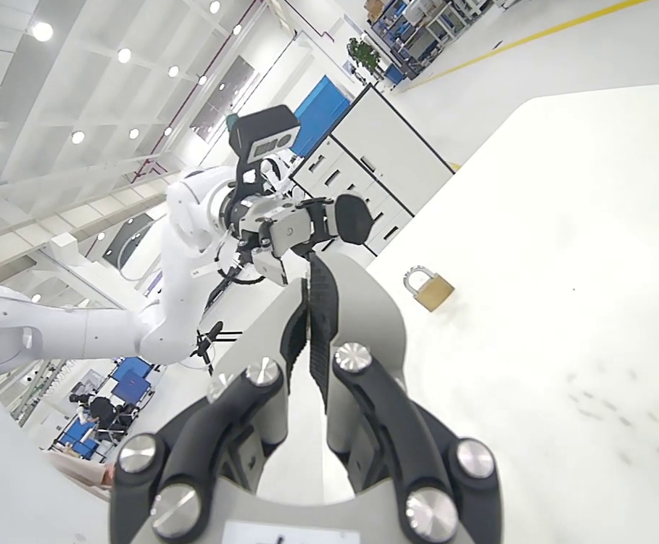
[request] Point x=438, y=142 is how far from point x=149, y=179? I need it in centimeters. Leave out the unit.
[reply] 519.0
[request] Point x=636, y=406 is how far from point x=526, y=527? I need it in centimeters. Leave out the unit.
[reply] 10.4
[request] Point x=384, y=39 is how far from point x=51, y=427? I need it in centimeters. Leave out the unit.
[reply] 736.9
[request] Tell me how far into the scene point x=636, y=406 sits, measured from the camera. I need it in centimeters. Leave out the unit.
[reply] 22.1
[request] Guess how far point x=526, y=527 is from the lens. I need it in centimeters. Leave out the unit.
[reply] 22.5
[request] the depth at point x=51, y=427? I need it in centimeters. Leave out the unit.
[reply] 408.2
